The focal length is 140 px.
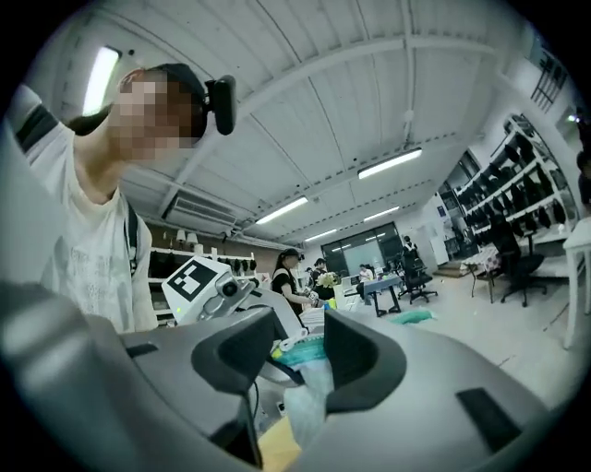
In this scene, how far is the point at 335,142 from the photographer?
5.990 ft

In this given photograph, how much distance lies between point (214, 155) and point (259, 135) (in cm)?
68.7

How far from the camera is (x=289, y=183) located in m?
2.591

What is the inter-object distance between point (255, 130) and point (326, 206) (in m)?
2.687

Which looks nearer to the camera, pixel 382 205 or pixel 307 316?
pixel 307 316

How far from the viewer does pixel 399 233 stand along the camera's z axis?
4453 millimetres

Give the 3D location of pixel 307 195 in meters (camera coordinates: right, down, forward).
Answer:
(0.199, -0.924, 2.823)

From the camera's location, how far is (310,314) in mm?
1343

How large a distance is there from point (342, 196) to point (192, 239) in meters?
3.489

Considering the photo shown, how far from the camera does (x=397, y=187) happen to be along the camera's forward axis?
3.344 metres

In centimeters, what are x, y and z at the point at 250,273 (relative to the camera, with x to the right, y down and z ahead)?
(-110.1, 77.0, 307.5)

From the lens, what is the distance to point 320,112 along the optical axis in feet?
4.423

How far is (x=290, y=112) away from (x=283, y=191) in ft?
5.194

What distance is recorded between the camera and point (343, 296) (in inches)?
47.56

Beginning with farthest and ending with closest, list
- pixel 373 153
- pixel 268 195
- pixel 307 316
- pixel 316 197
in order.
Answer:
pixel 316 197
pixel 268 195
pixel 373 153
pixel 307 316

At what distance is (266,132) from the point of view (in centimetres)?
148.4

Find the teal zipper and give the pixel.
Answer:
[305,351]

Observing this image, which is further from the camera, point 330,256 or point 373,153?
point 330,256
